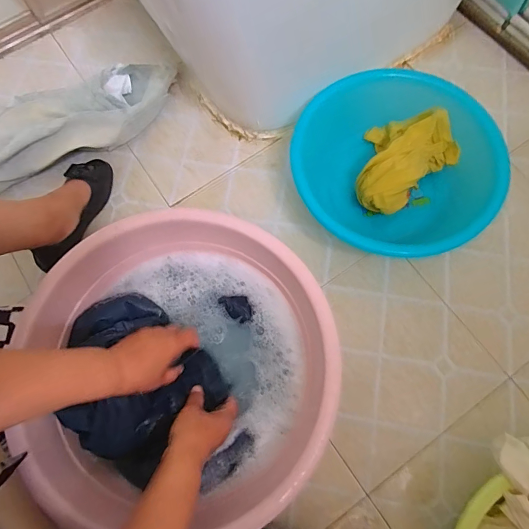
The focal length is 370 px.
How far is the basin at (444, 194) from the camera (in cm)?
68.1
